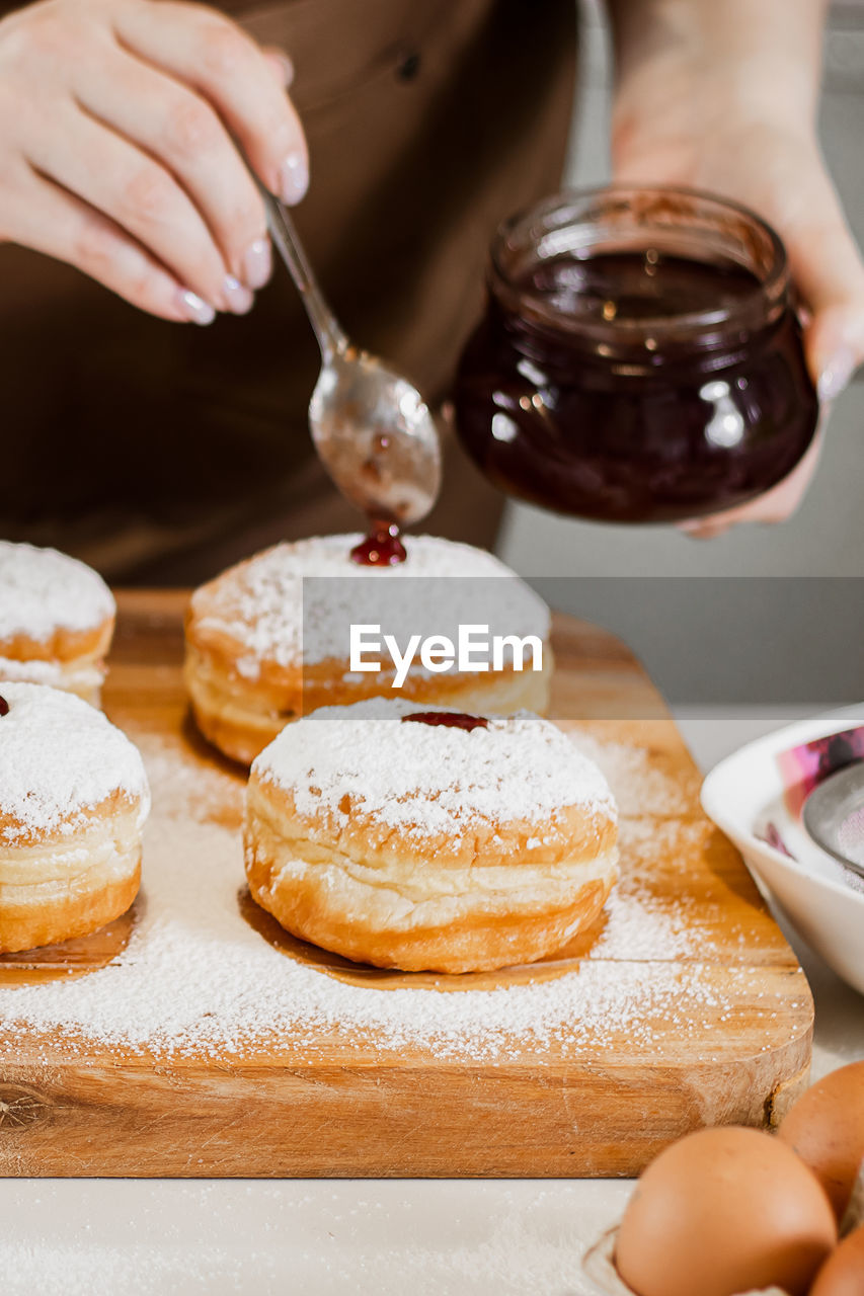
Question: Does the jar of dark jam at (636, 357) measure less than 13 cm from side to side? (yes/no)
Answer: Yes

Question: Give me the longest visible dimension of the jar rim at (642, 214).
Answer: Around 8.0 cm

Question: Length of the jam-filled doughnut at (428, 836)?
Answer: Around 9.1 cm

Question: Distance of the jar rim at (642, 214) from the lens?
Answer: Around 60.7 cm

